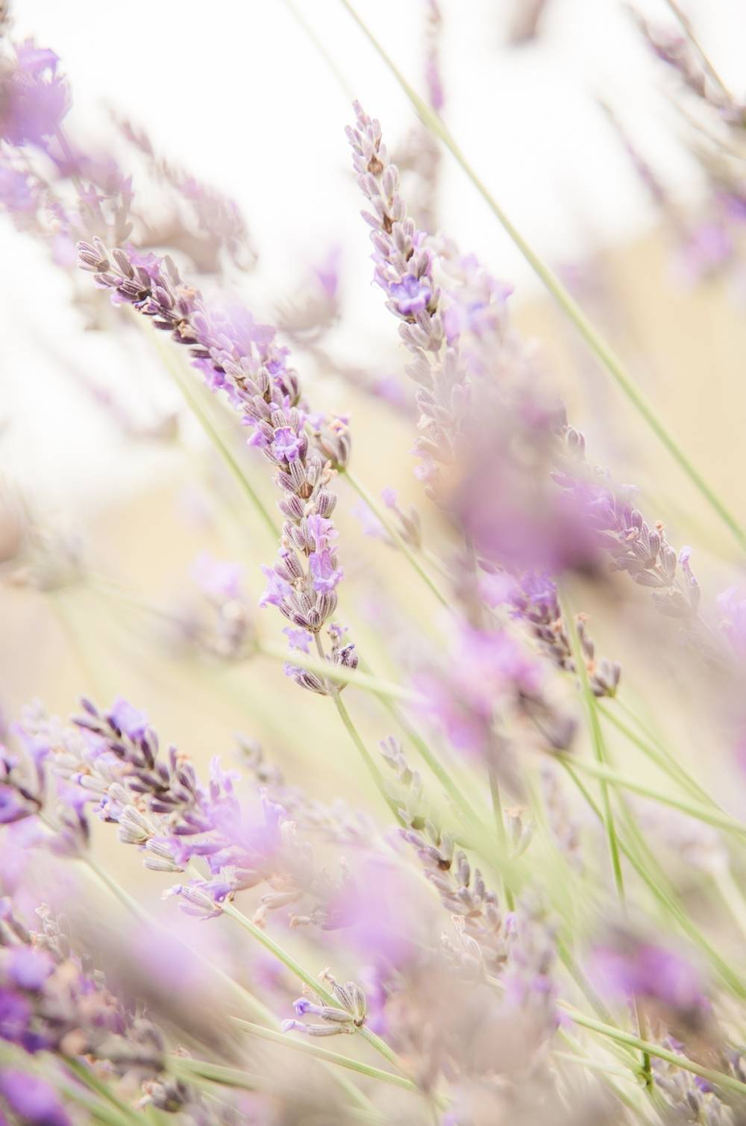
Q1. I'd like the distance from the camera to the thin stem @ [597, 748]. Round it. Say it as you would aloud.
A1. Fourteen centimetres.

